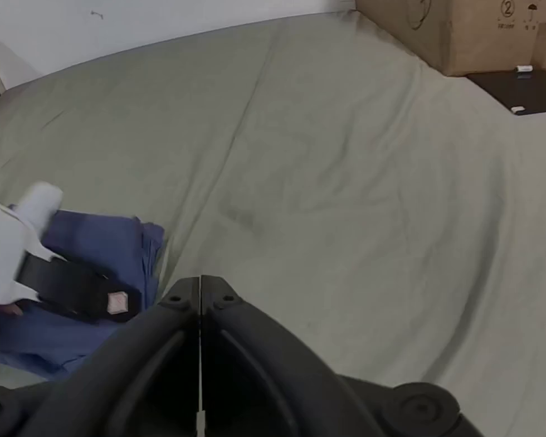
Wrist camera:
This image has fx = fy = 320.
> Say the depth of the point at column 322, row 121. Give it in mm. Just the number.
462
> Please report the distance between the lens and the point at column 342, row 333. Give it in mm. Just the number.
259
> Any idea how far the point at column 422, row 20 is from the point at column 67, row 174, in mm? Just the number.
771
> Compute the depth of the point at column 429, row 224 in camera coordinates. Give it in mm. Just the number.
319
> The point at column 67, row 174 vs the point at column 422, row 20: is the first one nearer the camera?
yes
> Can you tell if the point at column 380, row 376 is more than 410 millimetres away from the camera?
no
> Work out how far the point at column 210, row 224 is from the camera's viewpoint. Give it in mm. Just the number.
348
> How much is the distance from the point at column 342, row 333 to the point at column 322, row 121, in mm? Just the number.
314
